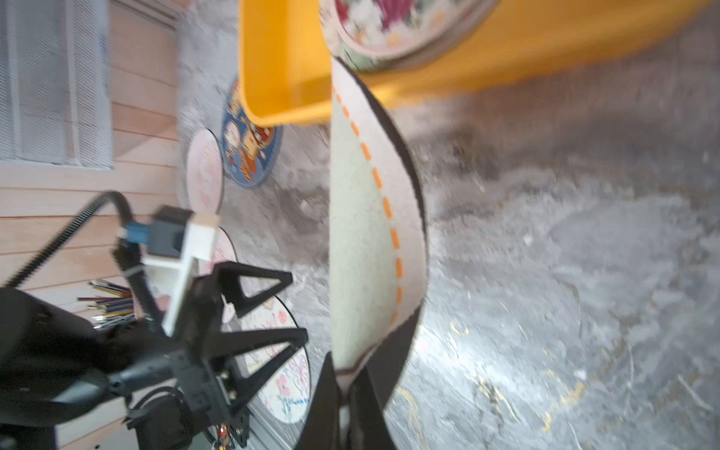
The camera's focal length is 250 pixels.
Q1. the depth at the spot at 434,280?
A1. 9.1 inches from the camera.

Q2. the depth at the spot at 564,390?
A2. 6.9 inches from the camera.

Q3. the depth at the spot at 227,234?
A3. 19.3 inches from the camera.

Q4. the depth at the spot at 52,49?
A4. 17.9 inches from the camera.

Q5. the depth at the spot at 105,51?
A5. 19.7 inches from the camera.

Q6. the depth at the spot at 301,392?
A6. 14.3 inches from the camera.

